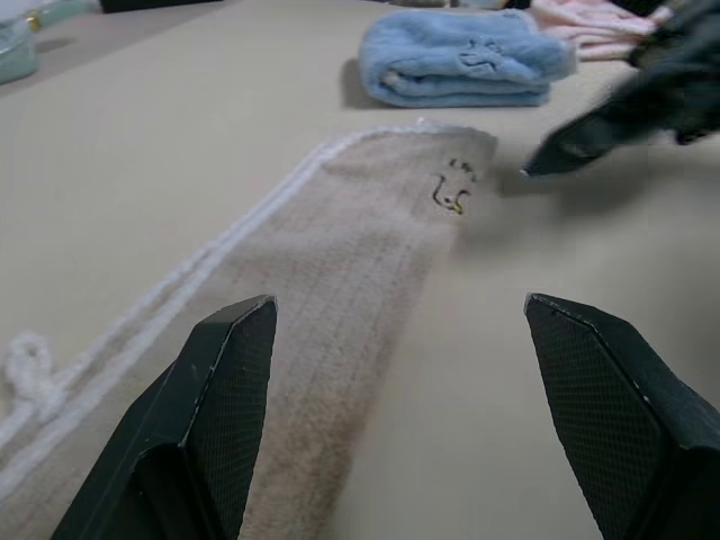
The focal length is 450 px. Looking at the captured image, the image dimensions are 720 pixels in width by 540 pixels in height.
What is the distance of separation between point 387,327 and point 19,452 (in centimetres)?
13.5

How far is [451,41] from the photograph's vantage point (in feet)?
1.24

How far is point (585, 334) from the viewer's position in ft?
0.25

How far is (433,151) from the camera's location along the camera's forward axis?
30.5cm

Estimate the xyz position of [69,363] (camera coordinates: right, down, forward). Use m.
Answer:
(-0.115, 0.036, 0.173)

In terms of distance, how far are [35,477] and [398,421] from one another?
11.7 cm

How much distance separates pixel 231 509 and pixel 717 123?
0.26 meters

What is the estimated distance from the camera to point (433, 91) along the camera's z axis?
1.161 feet

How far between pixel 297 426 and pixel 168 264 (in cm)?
11.3

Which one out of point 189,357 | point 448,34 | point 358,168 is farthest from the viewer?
point 448,34

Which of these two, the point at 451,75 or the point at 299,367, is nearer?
the point at 299,367

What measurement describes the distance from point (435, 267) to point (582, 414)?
0.458 feet

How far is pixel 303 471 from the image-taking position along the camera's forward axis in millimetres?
141

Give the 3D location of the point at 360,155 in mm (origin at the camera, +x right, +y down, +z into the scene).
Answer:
(0, -79, 299)

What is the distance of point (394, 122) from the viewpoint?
1.127ft

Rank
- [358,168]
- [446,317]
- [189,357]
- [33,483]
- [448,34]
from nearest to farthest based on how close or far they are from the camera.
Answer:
[189,357]
[33,483]
[446,317]
[358,168]
[448,34]

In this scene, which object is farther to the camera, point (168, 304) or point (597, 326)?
point (168, 304)

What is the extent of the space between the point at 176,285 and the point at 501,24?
36.5 cm

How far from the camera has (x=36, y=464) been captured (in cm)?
14.1

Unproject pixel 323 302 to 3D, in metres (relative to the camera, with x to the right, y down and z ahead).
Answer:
(-0.016, 0.013, 0.195)

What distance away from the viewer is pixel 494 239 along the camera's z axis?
23.2 centimetres

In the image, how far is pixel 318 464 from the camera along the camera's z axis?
0.469ft

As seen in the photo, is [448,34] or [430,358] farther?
[448,34]
